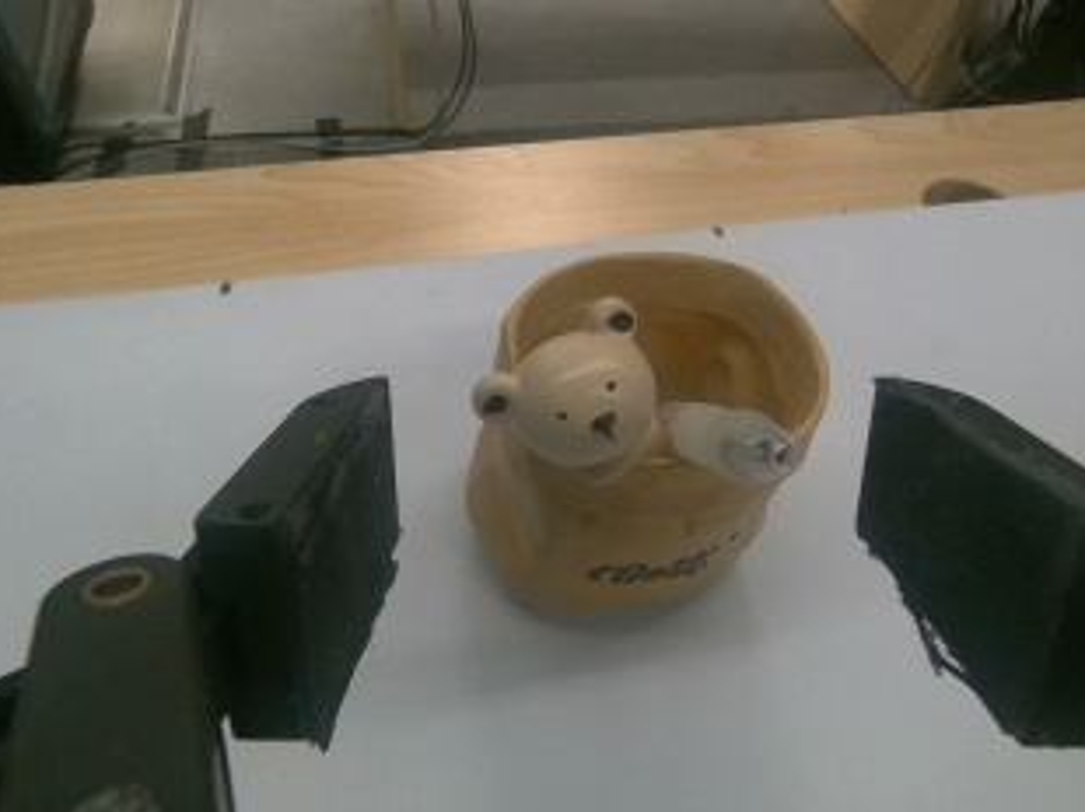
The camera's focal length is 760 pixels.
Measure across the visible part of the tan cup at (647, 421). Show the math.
Real size ≈ 9.4 cm
Opposite edges: (647, 253), (647, 607)
Apparent size = 607 − 253 = 354 px
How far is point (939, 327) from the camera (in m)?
0.299
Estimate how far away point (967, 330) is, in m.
0.298
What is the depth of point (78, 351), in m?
0.267
